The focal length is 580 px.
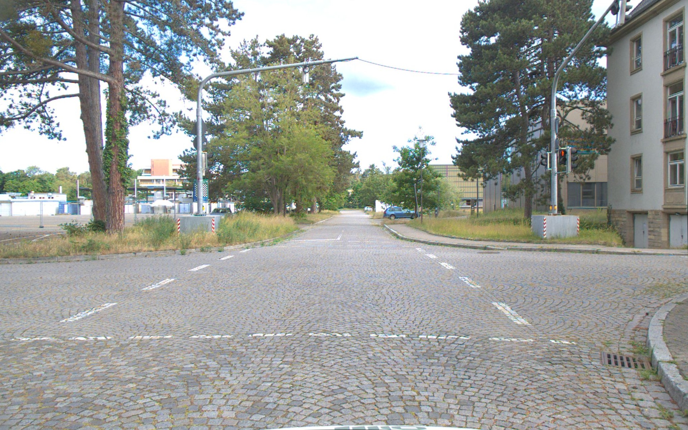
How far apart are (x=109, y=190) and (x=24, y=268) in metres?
8.23

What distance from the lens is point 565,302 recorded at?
356 inches

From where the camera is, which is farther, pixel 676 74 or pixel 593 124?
pixel 593 124

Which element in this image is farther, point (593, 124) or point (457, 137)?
point (457, 137)

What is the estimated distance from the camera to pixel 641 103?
34.5m

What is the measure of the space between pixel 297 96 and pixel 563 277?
51.9 metres

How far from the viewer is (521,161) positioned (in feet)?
113

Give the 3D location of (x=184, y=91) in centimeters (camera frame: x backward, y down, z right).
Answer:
(-2543, -500, -729)

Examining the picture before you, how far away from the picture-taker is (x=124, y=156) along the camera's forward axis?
22.4 metres

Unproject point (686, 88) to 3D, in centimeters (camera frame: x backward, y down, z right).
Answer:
(-2998, -608, 1744)

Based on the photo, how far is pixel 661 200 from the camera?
3260cm

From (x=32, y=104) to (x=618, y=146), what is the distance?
1329 inches

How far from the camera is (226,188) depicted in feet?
198

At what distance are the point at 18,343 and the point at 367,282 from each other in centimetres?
600

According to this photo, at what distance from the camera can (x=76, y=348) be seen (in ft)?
20.7

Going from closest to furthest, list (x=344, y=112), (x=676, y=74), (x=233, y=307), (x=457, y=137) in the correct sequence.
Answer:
1. (x=233, y=307)
2. (x=676, y=74)
3. (x=457, y=137)
4. (x=344, y=112)

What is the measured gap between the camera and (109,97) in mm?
22270

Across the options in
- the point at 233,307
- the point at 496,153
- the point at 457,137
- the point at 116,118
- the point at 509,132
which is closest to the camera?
the point at 233,307

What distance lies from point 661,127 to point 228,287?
1181 inches

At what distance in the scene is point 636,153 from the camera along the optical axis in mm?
35277

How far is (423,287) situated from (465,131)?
31730 mm

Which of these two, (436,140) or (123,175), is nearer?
(123,175)

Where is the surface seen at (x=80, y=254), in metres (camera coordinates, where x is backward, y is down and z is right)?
(-17.56, 1.26, -8.18)
